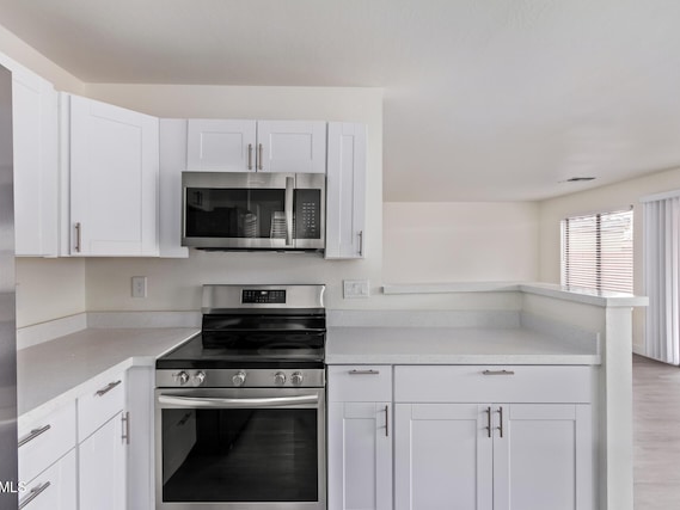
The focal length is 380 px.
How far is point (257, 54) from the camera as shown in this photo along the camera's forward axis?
197 cm

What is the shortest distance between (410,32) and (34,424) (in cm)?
208

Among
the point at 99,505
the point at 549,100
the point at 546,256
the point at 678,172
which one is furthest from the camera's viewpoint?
the point at 546,256

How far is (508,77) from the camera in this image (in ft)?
7.44

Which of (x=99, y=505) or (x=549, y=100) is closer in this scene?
(x=99, y=505)

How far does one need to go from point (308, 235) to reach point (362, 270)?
1.85 ft

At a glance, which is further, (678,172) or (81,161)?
(678,172)

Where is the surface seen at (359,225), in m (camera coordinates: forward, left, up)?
(2.12, -0.10, 0.16)

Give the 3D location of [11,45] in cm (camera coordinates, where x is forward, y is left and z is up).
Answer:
(176, 157, 100)

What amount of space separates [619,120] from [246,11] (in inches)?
115

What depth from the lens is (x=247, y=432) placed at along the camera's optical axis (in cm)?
164

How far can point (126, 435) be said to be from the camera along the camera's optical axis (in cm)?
161

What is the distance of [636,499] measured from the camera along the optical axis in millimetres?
2261

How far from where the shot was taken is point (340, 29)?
175 centimetres

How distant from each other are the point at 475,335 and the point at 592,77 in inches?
64.7

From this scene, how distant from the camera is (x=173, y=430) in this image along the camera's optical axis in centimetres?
164

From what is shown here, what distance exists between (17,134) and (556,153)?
4.42 meters

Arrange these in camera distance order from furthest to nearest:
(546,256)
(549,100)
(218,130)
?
1. (546,256)
2. (549,100)
3. (218,130)

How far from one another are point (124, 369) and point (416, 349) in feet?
4.29

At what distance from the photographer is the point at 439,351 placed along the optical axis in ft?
5.88

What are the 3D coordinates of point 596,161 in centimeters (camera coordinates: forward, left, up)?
(445, -289, 105)

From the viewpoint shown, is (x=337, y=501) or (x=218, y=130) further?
(x=218, y=130)

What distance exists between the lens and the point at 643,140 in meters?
3.62
